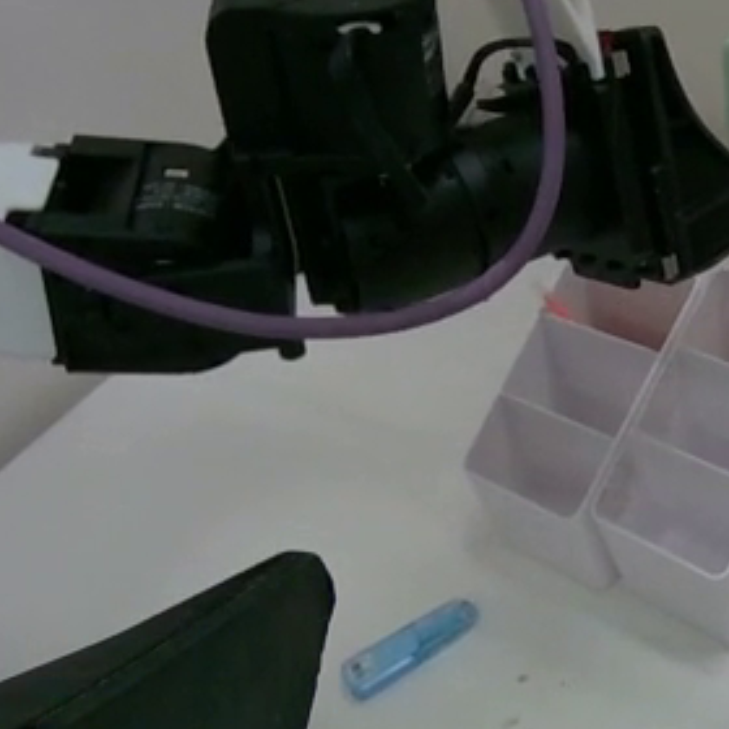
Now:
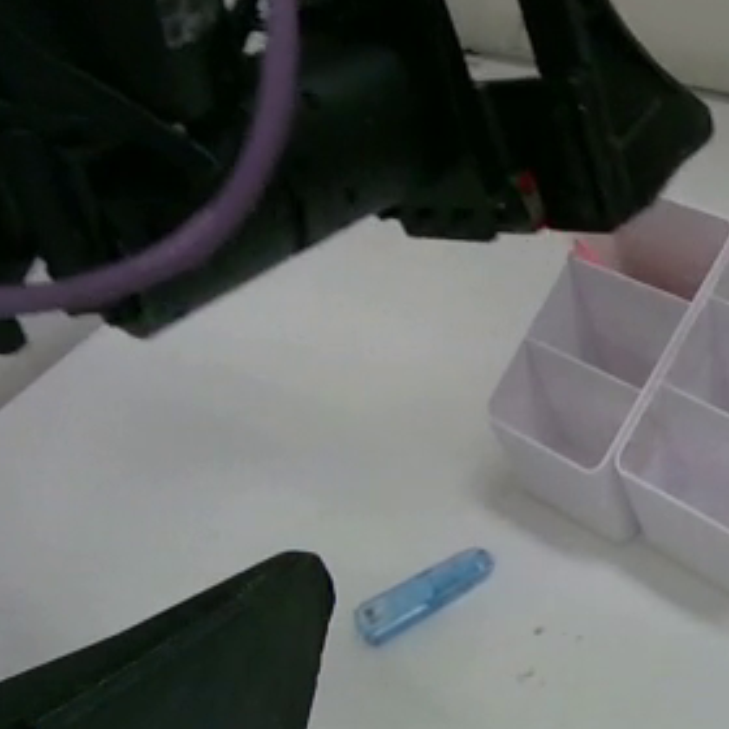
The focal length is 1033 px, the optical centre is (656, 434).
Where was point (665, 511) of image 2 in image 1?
[641, 555]
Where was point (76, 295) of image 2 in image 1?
moved
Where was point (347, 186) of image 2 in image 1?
moved
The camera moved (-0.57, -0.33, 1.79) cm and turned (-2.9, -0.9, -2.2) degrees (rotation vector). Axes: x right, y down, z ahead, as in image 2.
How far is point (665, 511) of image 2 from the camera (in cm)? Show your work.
In image 1: (641, 555)
Lens distortion: small
Corrected for the turn = (641, 555) rotated by (2.9, 0.9, 2.2) degrees = (654, 502)
Parallax in x = 654 - 665 = -11 px
Pixels from centre = 654 - 656 = -2 px
Depth = (focal length · move right - pixels from centre · move ahead) / parallax = (1033 · (-0.57) - (-2) · 1.79) / (-11) = (-588.81 - (-3.58)) / (-11) = -585.23 / (-11) = 53.2 cm
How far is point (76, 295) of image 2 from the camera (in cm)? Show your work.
In image 1: it moved, so can't triangulate
Depth ≈ 25.1 cm
